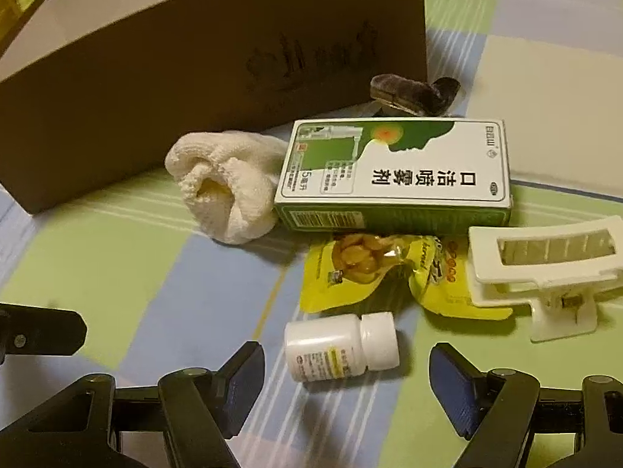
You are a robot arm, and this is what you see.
Need the closer of the little white bottle @ (341,349) and the tabletop @ (584,85) to the camera. little white bottle
Judging from the image, how far is the tabletop @ (584,85) from the brown box @ (205,73) (centimeters)? Just the number. 28
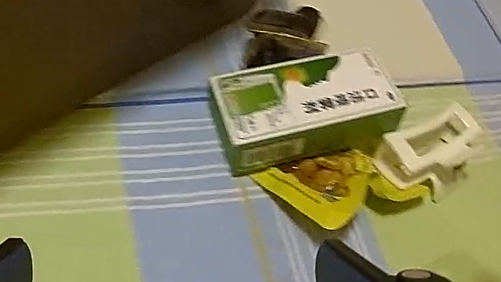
Judging from the image, how far is the yellow snack packet @ (321,181) from the white clip @ (431,146) (centimeters)? Just the number. 10
